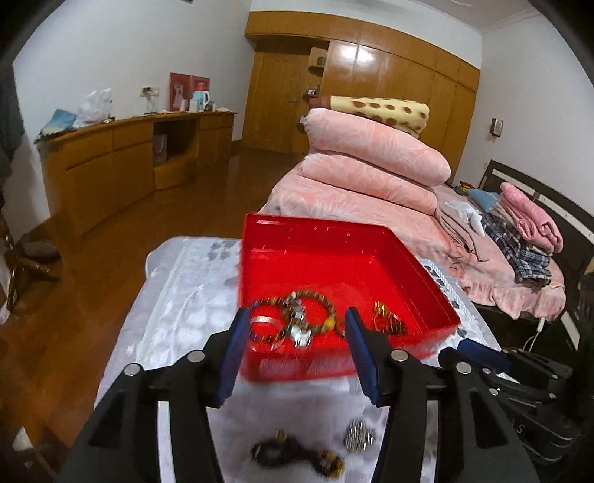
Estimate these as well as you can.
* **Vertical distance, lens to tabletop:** 214 millimetres
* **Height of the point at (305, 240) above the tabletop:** 25 millimetres
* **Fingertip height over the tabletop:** 113 millimetres
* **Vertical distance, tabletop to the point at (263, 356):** 57 millimetres
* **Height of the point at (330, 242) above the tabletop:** 24 millimetres
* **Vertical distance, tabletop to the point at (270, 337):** 0 millimetres
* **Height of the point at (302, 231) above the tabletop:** 42 millimetres
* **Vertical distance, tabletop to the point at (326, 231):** 45 millimetres
